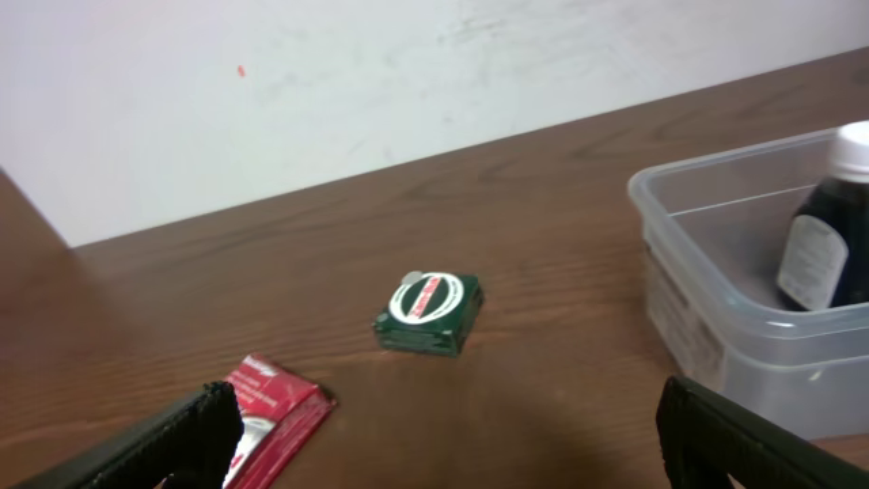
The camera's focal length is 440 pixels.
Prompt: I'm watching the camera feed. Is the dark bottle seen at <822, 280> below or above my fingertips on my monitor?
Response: above

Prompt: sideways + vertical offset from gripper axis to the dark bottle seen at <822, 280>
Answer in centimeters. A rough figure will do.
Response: right by 21 cm, down by 5 cm

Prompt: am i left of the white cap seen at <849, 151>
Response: yes

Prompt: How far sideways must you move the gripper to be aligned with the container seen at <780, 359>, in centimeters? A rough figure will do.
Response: right by 14 cm

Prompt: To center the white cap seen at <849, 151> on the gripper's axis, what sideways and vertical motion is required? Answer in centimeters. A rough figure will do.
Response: right by 20 cm, up by 2 cm

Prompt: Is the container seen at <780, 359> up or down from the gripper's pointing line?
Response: down

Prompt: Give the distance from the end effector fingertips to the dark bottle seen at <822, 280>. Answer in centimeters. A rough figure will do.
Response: 26 cm

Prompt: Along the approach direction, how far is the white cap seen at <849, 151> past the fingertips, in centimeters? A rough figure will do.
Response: 14 cm

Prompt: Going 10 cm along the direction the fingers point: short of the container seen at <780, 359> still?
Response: no

